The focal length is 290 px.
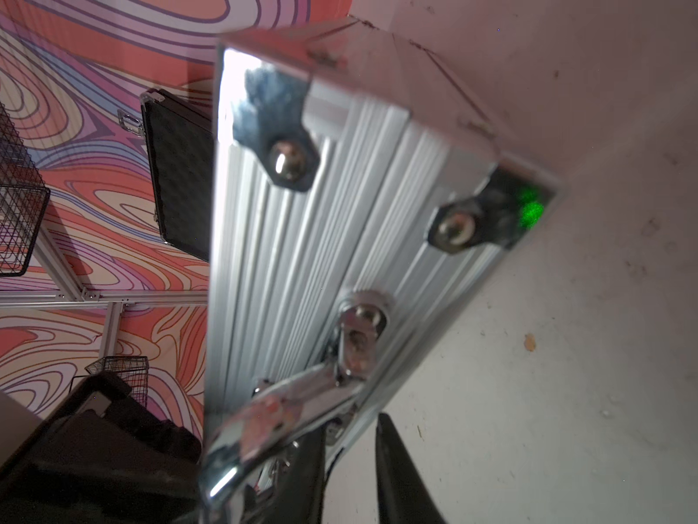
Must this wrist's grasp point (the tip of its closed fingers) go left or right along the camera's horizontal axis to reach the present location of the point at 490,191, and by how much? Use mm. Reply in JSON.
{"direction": "right", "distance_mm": 27}

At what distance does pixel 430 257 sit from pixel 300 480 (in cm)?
5.4

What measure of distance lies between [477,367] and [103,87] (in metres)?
0.568

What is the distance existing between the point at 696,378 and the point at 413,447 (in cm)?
16.9

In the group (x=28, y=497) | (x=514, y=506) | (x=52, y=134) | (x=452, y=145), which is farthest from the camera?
(x=52, y=134)

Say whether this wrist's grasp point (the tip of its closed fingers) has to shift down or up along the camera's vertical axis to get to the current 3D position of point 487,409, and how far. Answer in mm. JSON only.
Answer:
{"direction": "down", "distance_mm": 27}

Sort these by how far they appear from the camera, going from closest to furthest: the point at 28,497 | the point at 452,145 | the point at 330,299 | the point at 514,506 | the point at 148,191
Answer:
the point at 452,145 < the point at 330,299 < the point at 28,497 < the point at 514,506 < the point at 148,191

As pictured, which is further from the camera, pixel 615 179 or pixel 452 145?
pixel 615 179

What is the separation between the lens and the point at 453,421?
0.187m

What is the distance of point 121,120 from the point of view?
46.0 centimetres

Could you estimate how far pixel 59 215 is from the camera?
58.2cm

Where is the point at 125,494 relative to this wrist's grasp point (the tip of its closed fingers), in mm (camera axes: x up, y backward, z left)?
(-31, -15, 84)

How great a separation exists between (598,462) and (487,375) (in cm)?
5.5

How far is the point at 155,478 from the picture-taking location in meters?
0.109

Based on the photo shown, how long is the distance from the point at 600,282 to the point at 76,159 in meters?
0.700

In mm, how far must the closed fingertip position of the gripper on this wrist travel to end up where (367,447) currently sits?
217

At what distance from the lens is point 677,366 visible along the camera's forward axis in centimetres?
10.0

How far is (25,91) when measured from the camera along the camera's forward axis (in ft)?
1.320

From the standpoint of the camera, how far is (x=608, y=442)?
0.116m

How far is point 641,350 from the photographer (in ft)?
0.355

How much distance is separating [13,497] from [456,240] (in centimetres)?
17.0

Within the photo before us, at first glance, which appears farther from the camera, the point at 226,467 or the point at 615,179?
the point at 615,179

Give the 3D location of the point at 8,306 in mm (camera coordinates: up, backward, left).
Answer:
(-104, -729, 848)

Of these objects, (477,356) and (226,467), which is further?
(477,356)

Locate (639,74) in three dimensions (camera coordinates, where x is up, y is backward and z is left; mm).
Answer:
(67, -112, -112)

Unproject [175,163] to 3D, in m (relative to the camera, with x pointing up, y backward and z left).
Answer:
(0.136, -0.438, 0.260)

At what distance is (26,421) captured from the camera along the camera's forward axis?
0.125 metres
